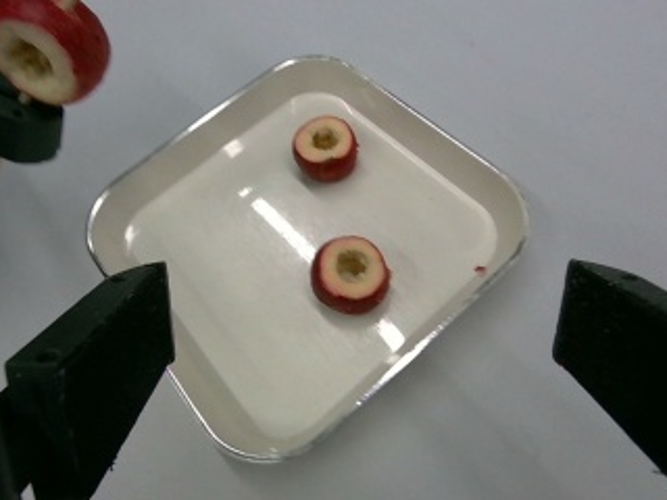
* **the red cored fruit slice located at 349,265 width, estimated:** 1.1 inches.
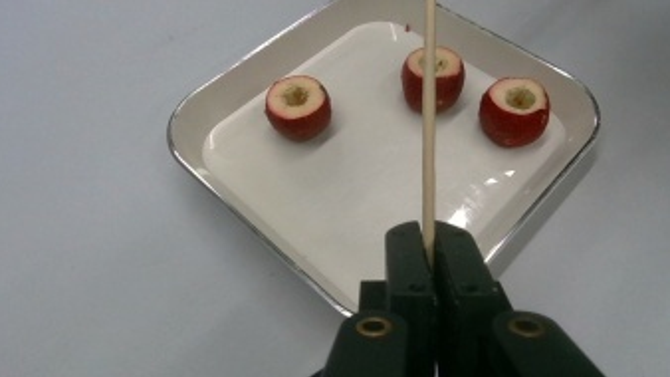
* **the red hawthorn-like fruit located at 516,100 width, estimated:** 1.1 inches.
